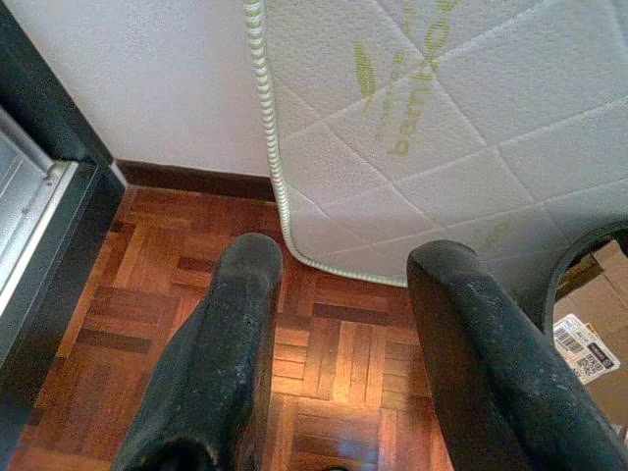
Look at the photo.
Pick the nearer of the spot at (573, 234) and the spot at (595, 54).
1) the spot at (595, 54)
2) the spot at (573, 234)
1

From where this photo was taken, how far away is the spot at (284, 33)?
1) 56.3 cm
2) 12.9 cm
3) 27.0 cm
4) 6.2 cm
3

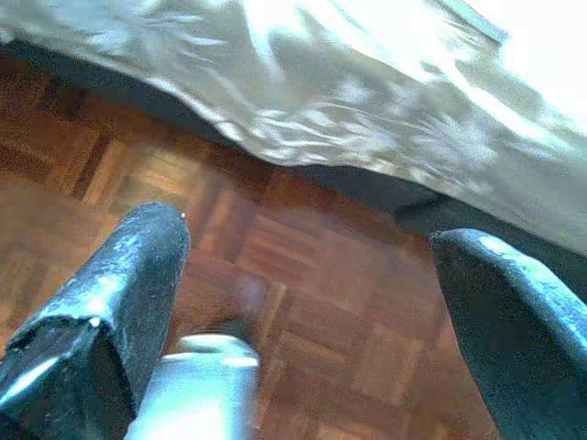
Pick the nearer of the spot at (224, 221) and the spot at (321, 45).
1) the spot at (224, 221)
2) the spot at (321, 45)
2

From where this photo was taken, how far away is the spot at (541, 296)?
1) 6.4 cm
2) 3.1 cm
1

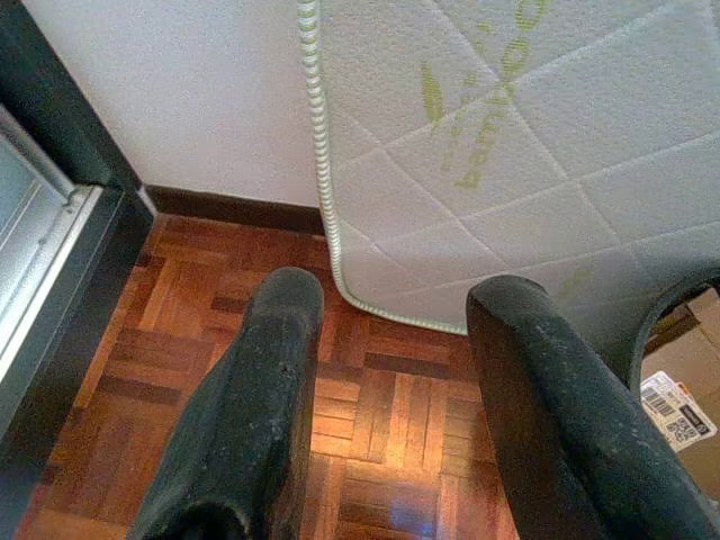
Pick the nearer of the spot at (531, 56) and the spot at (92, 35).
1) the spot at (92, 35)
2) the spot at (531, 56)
2

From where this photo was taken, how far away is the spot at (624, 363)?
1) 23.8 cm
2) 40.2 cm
2

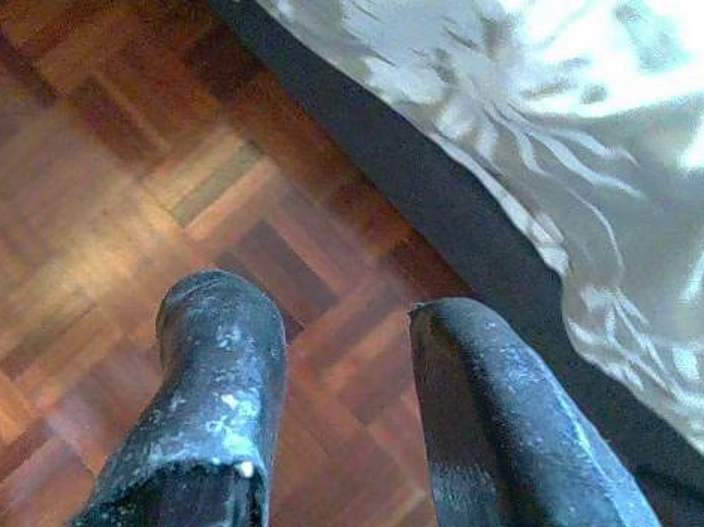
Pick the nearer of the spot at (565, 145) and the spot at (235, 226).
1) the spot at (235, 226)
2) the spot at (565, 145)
2

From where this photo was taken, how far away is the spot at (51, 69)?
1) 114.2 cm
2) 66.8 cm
2

